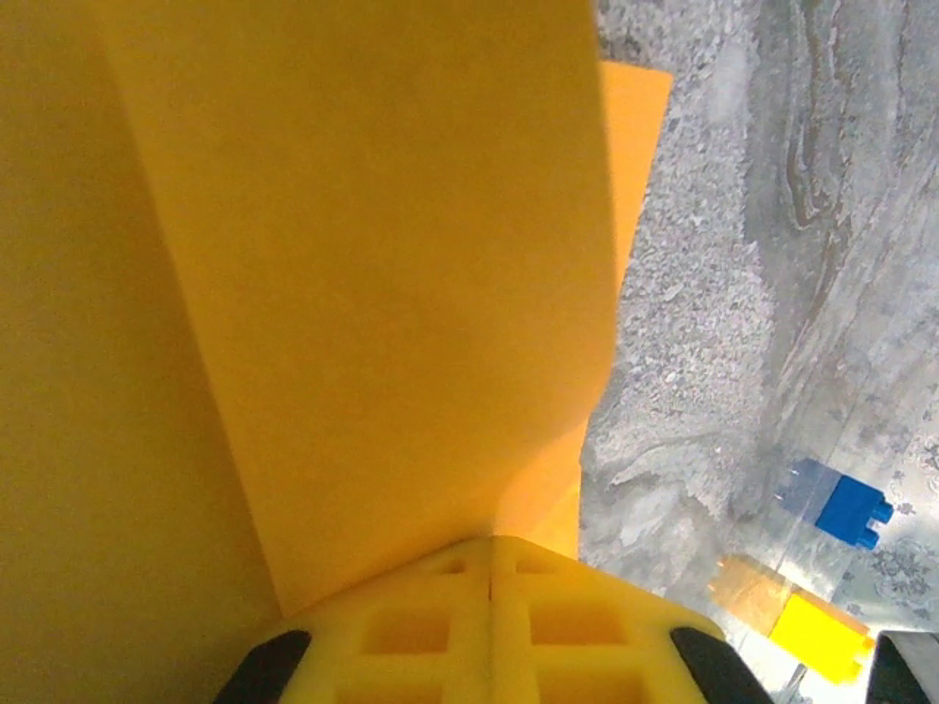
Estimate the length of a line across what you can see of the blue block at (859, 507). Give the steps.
Real span ≈ 3.0 cm
Edges: (842, 539), (870, 488)
Apparent span = √((870 - 842)² + (539 - 488)²) = 58 px
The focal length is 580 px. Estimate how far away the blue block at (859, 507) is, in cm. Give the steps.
Distance = focal length · real span / apparent span = 580 · 3.0 / 58 = 30.0 cm
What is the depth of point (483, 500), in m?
0.09
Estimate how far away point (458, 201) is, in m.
0.06
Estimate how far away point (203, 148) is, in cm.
4.5
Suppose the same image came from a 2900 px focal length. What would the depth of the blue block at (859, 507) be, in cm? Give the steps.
Distance = focal length · real span / apparent span = 2900 · 3.0 / 58 = 150.0 cm
